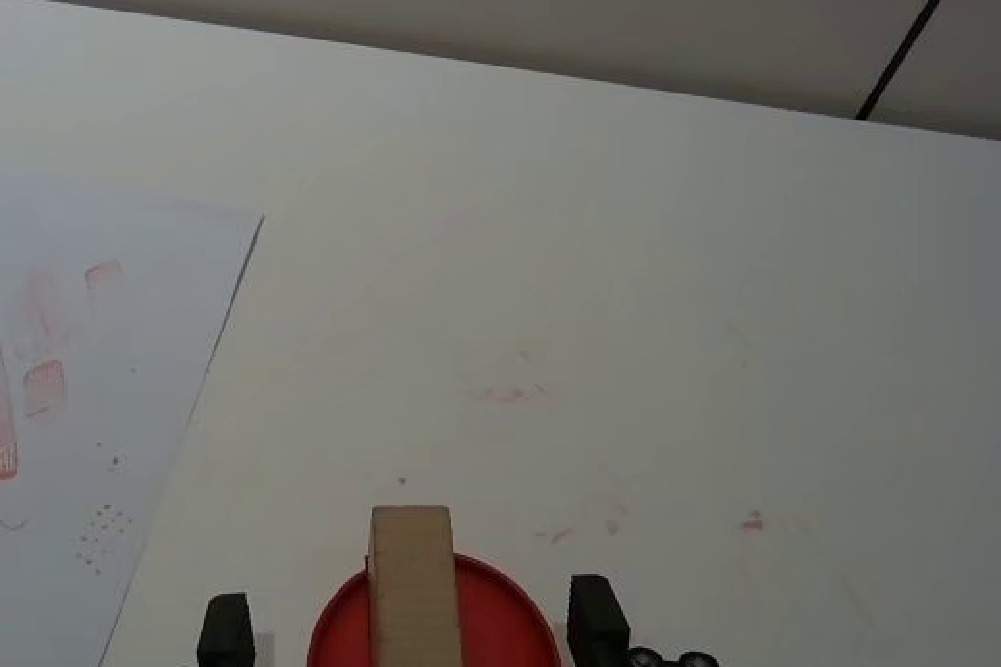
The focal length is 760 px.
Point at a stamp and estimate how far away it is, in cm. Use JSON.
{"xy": [411, 617], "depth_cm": 18.3}
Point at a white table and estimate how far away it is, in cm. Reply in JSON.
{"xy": [701, 240], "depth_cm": 28.0}
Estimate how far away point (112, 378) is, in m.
0.25
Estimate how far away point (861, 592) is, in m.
0.22
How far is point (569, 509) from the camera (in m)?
0.23
